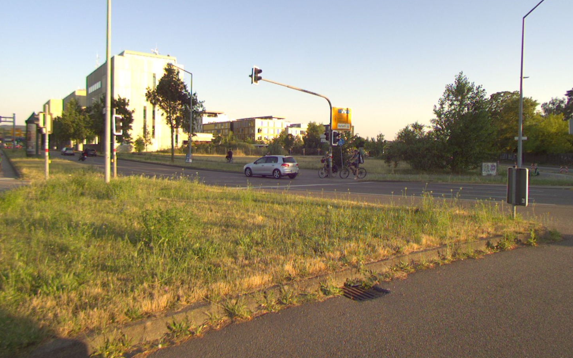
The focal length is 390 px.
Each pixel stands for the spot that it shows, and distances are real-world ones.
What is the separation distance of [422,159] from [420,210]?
81.2 ft

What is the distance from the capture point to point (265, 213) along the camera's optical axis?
27.2ft

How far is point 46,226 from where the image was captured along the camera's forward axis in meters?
6.45

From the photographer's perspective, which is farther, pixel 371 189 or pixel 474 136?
pixel 474 136

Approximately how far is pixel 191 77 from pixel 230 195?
3299 cm

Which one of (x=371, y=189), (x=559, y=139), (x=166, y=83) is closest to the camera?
(x=371, y=189)

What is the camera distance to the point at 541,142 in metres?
65.8

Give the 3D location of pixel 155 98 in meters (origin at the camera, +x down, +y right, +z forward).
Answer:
(-8.47, -14.39, 42.28)

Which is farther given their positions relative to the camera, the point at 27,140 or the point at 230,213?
the point at 27,140

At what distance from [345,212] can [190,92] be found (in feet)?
129

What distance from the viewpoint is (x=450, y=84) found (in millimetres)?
31407

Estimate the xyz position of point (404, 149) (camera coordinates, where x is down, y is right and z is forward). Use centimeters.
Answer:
(-229, 940, 3108)

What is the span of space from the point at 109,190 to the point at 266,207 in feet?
15.8

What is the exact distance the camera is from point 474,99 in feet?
99.8

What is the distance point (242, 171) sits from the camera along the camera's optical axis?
30.8 metres

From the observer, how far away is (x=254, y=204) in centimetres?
925

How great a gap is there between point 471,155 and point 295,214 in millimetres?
27514

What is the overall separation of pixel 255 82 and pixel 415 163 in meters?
15.7

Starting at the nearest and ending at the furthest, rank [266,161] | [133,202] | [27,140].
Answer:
[133,202], [266,161], [27,140]

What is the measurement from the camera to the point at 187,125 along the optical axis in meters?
47.3

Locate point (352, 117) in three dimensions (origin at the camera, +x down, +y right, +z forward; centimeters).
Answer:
(-413, 454, 2695)

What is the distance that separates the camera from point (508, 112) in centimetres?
7634

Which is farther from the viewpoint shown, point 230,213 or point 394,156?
point 394,156
